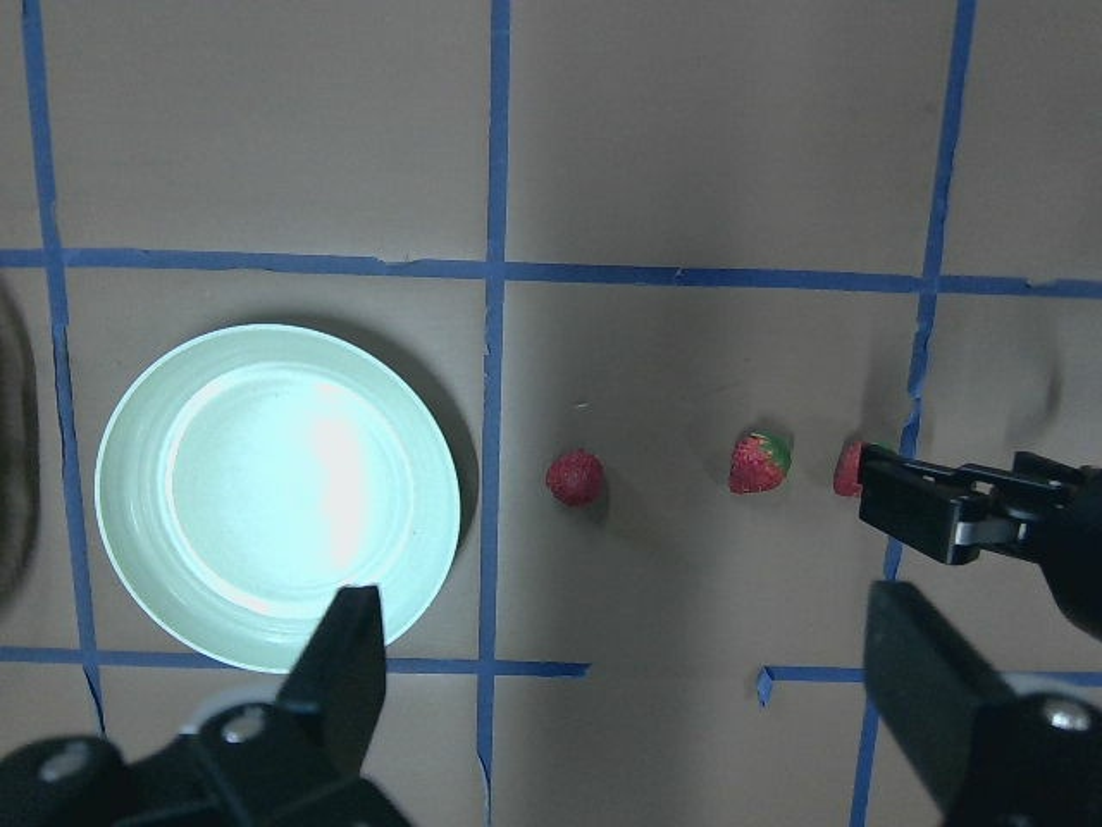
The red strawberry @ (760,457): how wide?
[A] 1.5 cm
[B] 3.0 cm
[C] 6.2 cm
B
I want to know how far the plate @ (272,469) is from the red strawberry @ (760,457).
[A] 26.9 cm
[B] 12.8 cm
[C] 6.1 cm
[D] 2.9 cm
A
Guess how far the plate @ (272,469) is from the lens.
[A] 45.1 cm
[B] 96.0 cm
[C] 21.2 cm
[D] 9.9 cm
A
